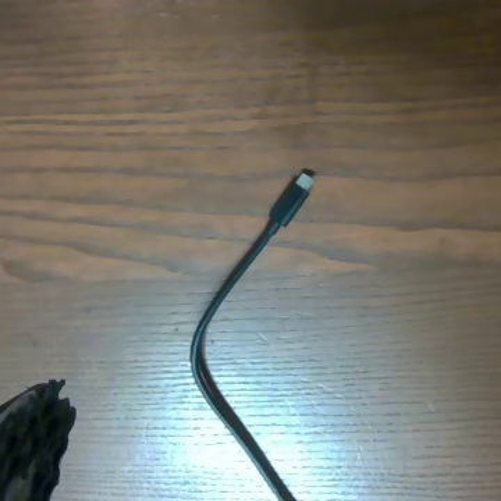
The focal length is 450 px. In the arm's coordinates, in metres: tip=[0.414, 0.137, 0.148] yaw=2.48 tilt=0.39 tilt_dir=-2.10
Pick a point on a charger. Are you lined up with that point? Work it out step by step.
Charger: pixel (249, 265)
Going straight down, the gripper lands at: (290, 301)
Offset right in the image ≈ -0.022 m
Offset up in the image ≈ 0.021 m
Image right, in the arm's axes = (cos(yaw), sin(yaw)) = (cos(2.48), sin(2.48)) = (-0.789, 0.614)
Image up, in the arm's axes = (-sin(yaw), cos(yaw)) = (-0.614, -0.789)
Move = offset right × image right + offset up × image up = -0.022 × (-0.789, 0.614) + 0.021 × (-0.614, -0.789) = (0.004, -0.030) m
Goal = tip + move = (0.414, 0.137) + (0.004, -0.030) = (0.418, 0.107) m
Distance to move = √(0.004² + (-0.030)²) = 0.030 m
Lined up (within 0.02 m)? 0.030 ≥ 0.02, so no
